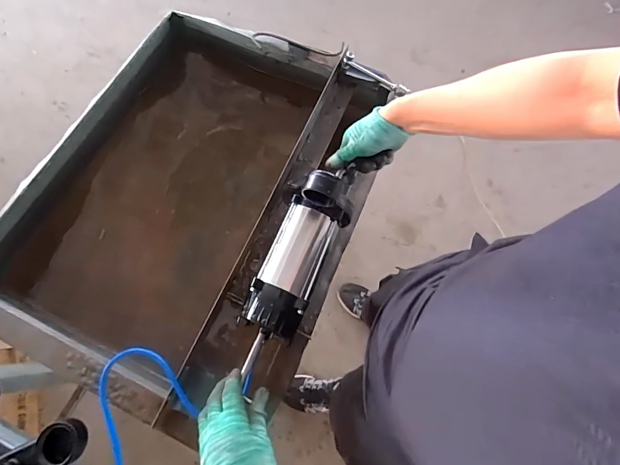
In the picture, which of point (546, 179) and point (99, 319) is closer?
point (99, 319)

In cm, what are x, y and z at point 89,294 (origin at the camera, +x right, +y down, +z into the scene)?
(-42.8, 11.8, 69.1)

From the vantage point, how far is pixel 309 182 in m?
0.51

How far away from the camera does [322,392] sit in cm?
125.1

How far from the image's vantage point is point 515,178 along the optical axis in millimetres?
1566

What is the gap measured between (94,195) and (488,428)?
0.75 metres

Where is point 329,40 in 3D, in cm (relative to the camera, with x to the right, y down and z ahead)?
(9.6, -96.8, 174.4)

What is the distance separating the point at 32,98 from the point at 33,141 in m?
0.25

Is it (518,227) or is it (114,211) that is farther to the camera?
(518,227)

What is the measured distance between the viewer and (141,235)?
755 millimetres

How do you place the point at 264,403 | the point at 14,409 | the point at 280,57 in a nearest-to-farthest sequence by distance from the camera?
the point at 264,403 < the point at 280,57 < the point at 14,409

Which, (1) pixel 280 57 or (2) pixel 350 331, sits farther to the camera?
(2) pixel 350 331

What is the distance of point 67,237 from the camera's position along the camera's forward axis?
68.7 cm

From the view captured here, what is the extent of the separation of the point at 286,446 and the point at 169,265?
872 millimetres

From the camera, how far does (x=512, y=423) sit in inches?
9.60

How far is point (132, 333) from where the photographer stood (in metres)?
0.70

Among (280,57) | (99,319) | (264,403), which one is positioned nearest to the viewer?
(264,403)

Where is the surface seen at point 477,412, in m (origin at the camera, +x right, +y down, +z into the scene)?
(0.116, 0.123, 0.274)

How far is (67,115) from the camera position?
163.9 cm

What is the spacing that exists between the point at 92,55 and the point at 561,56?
2.04 meters

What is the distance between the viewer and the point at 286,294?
0.53 meters

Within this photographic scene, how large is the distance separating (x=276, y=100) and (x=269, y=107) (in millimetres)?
35

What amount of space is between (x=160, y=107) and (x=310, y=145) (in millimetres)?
365
